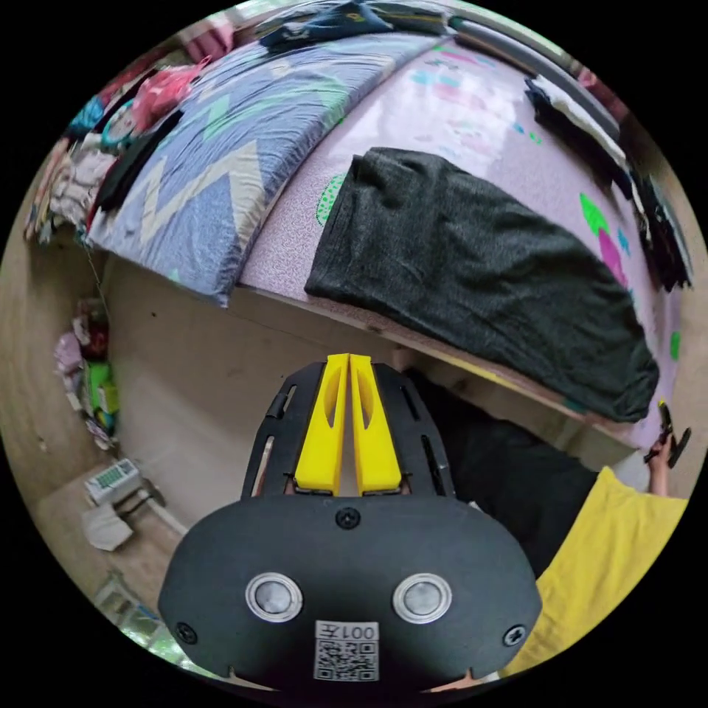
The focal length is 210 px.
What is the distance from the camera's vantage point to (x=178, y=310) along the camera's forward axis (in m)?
1.24

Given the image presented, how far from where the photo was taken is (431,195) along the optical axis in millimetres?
286

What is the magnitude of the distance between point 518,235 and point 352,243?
0.31 m

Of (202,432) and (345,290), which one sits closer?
(345,290)

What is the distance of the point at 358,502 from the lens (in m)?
0.05

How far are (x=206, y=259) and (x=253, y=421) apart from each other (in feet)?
3.95

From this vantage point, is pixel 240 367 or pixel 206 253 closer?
pixel 206 253

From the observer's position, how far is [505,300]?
29.9cm

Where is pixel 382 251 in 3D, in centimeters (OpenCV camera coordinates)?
(4.2, -18.1, 31.4)

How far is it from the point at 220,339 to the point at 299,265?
3.970 feet

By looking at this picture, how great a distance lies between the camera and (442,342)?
1.092ft

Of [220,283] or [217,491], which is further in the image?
[217,491]

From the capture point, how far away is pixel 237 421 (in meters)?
1.27

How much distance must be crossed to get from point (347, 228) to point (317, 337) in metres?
0.90

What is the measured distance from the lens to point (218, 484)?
1.35 metres

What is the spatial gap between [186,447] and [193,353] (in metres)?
0.84

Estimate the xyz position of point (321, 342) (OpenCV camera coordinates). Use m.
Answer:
(-0.200, -0.107, 1.188)

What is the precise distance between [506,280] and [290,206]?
42.0cm

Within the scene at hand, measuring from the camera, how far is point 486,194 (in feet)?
0.88

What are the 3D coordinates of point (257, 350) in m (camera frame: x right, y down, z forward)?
(-0.622, -0.066, 1.223)

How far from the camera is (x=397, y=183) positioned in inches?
11.30
